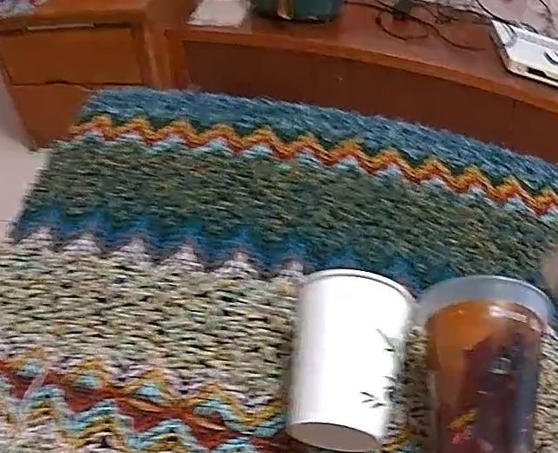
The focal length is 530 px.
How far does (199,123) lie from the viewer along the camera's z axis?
1.629 feet

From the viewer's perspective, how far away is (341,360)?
270 millimetres

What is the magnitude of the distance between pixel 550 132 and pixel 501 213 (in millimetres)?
954

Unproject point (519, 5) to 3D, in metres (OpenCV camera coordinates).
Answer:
(0.725, -0.684, 1.373)

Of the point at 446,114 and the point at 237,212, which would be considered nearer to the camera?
the point at 237,212

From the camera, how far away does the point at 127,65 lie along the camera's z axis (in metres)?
1.236

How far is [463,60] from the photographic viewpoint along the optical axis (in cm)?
122.3

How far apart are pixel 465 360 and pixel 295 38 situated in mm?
1107

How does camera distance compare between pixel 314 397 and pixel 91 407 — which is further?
pixel 91 407

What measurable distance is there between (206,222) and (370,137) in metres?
0.183

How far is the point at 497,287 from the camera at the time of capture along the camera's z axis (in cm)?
28.0

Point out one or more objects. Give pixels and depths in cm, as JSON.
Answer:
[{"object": "white paper cup", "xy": [343, 359], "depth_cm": 27.0}, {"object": "wooden sideboard", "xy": [421, 65], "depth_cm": 120.4}]

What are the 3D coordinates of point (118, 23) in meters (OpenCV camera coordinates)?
(-0.339, -0.488, 1.144)

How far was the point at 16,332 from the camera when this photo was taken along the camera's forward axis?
0.338m

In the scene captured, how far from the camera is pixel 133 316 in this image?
0.349 meters

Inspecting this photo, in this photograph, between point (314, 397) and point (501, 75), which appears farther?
point (501, 75)

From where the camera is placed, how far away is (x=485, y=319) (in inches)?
10.80

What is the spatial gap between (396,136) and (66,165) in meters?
0.303
